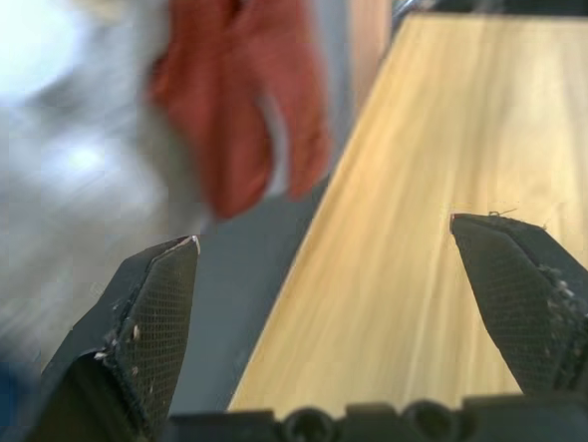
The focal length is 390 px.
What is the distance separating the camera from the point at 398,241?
0.31m

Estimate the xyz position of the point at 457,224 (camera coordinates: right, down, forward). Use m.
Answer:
(0.045, 0.001, 0.106)

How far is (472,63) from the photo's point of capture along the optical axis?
1.447 ft

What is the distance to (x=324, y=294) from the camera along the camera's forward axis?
0.28 meters

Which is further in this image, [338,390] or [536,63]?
[536,63]

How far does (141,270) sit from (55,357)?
21 mm

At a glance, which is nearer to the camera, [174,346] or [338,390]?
[174,346]

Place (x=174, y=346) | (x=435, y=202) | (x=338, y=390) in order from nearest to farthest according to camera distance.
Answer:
(x=174, y=346)
(x=338, y=390)
(x=435, y=202)

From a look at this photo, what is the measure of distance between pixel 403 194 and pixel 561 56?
0.27m

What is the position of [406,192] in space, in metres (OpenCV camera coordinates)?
(0.098, -0.025, 0.340)

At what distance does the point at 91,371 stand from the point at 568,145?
41.4 centimetres

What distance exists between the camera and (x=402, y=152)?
36.9cm

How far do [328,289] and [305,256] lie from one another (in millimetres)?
35

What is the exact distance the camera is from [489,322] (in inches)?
3.52

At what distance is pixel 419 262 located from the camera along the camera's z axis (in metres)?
0.29

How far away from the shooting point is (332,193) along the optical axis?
1.146 ft

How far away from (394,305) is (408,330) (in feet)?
0.07

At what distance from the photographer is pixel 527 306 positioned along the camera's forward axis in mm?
73

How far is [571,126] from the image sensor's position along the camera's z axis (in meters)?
0.36

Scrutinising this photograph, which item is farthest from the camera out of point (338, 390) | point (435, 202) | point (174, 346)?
point (435, 202)

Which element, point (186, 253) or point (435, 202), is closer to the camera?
point (186, 253)

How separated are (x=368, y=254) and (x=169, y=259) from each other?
0.769ft

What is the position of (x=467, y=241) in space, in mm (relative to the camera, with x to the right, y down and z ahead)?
(45, 5, 100)
